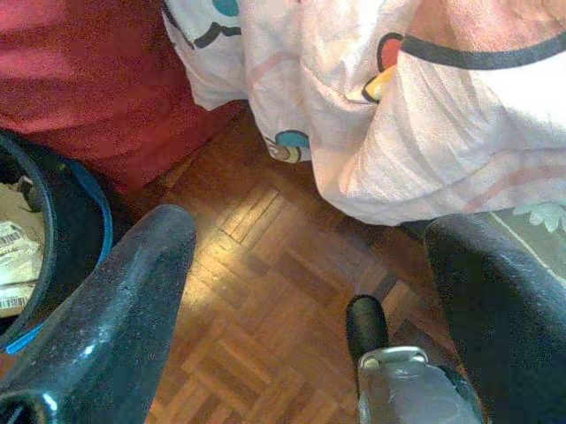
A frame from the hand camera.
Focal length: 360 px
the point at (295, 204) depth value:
0.664m
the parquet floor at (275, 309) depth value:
0.650m
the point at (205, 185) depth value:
0.679m
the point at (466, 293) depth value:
0.082m
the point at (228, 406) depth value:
0.641m
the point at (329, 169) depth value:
0.358m
